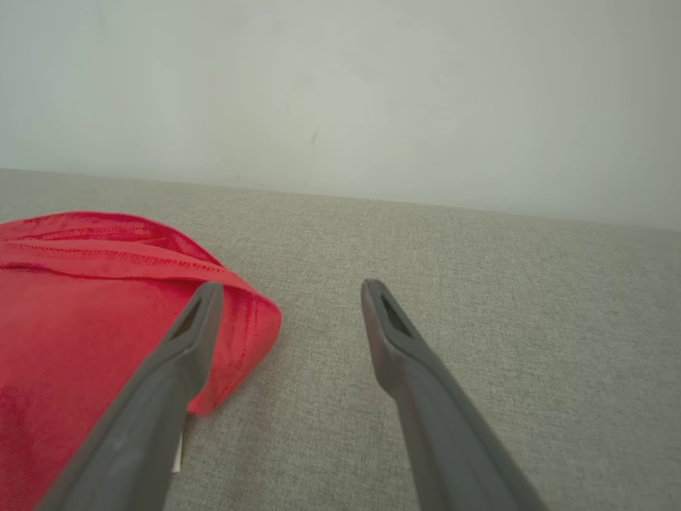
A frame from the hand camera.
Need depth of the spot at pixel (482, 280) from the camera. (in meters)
0.227
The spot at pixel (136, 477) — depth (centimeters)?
5.1
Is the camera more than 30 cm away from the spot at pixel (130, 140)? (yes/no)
yes
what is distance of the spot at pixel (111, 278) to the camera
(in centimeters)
15.7
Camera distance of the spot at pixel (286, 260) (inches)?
9.6
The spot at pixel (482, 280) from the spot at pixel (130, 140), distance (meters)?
0.510
